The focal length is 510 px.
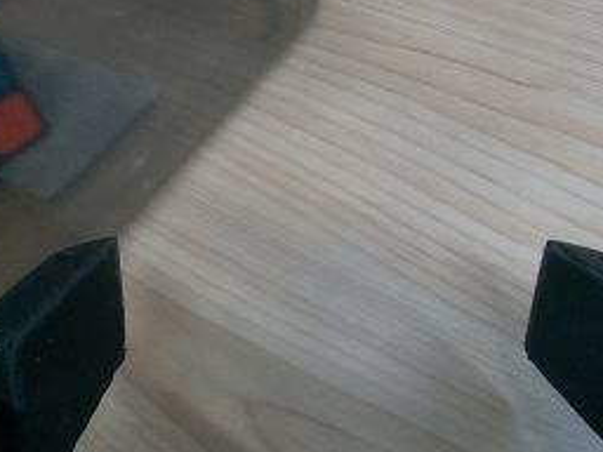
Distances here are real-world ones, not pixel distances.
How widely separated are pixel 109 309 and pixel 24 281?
0.01 m

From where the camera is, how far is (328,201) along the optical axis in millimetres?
140

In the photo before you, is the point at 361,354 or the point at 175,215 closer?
the point at 361,354

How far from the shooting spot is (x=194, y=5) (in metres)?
0.19

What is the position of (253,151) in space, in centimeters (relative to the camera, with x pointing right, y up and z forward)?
(-1.4, 2.2, 15.0)

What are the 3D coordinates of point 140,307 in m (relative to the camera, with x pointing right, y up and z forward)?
(-0.039, -0.020, 0.122)

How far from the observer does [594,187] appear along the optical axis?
0.463 ft

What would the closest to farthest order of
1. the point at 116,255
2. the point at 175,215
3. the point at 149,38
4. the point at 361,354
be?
the point at 116,255 < the point at 361,354 < the point at 175,215 < the point at 149,38

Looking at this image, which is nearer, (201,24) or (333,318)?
(333,318)

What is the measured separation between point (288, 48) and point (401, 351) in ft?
0.37

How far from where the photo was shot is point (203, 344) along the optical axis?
11.6 cm

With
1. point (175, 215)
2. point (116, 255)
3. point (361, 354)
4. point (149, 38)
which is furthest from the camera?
point (149, 38)

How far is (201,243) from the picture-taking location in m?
0.13

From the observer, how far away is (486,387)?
110 millimetres

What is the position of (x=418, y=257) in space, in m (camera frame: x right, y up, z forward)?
(0.029, -0.008, 0.129)

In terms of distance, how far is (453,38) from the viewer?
0.18 meters

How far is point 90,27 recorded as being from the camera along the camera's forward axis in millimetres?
187

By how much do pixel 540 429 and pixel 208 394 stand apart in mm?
69

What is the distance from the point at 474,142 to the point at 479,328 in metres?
0.06

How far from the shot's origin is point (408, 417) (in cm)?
10.7

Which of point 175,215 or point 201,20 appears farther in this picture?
point 201,20

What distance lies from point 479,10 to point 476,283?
11.2 centimetres

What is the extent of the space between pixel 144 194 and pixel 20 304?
0.08 m
